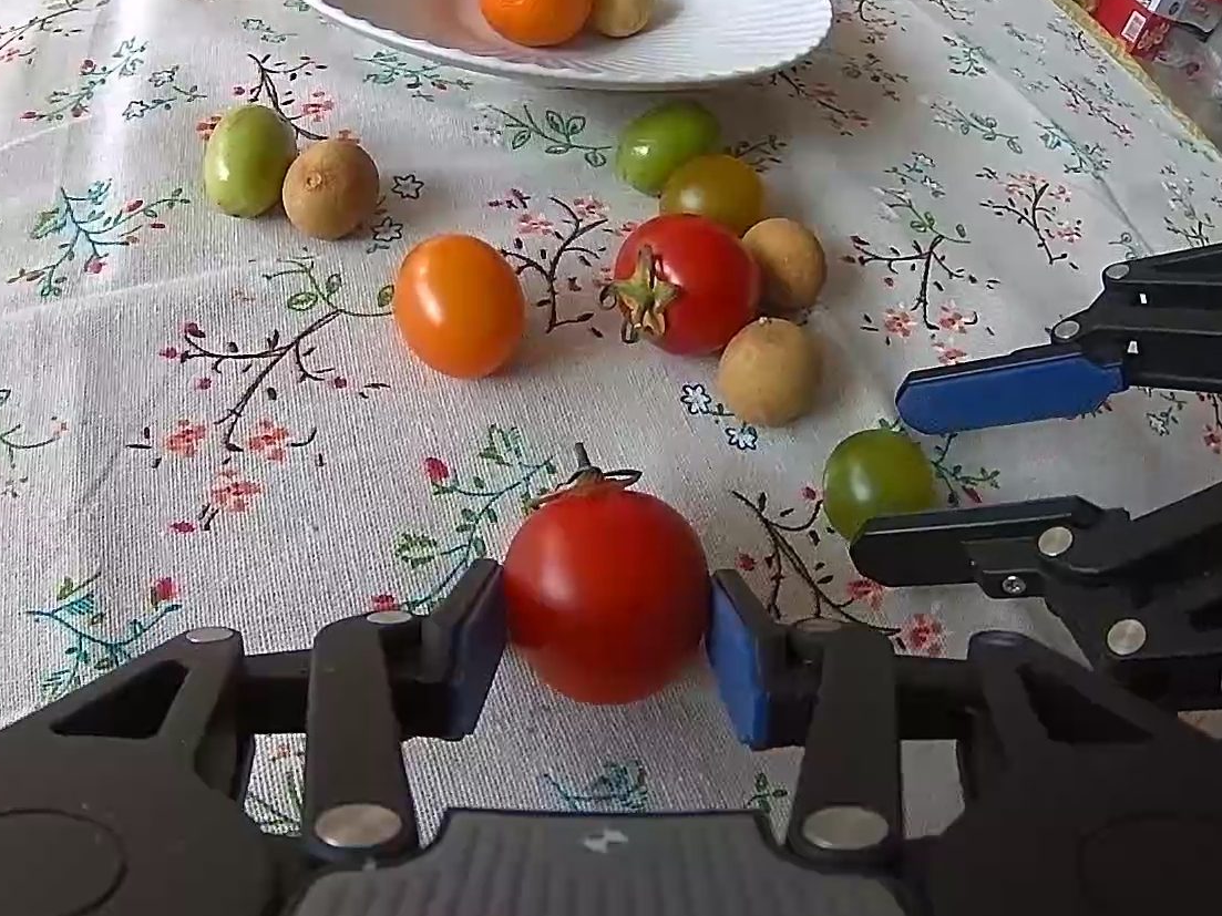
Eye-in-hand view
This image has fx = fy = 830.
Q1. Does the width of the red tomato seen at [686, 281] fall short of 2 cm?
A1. No

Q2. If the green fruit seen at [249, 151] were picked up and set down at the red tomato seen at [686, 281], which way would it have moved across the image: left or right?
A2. Right

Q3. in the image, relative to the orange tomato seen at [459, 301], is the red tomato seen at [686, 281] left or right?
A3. Right

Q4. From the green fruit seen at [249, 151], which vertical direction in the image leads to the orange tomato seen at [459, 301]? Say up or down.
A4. Down

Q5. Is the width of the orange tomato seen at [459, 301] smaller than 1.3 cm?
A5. No

